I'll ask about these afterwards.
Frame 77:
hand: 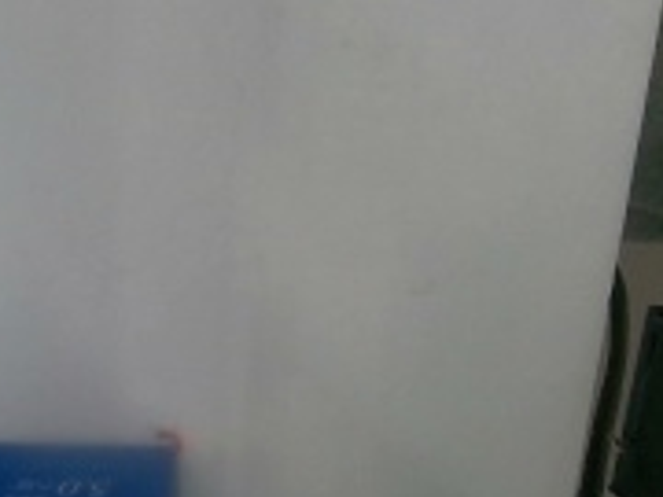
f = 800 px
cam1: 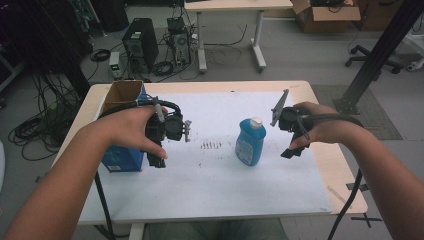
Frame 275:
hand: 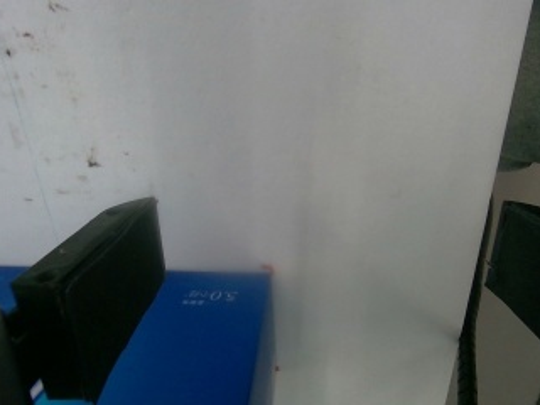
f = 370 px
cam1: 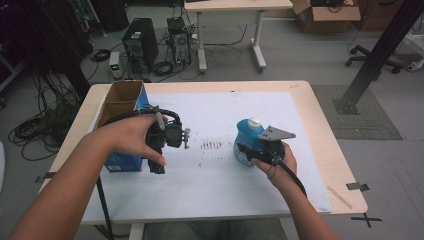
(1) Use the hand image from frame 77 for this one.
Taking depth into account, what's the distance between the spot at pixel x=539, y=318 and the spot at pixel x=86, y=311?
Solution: 5.9 inches
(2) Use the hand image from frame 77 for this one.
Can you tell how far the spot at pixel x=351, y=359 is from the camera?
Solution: 10.9 inches
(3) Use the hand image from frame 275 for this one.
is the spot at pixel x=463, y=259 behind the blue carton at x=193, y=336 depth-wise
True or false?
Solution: True
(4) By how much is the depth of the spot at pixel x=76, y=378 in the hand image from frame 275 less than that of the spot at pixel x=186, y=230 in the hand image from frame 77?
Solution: 7.5 inches
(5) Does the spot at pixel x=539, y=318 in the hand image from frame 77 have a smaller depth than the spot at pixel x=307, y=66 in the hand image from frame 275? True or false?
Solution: False
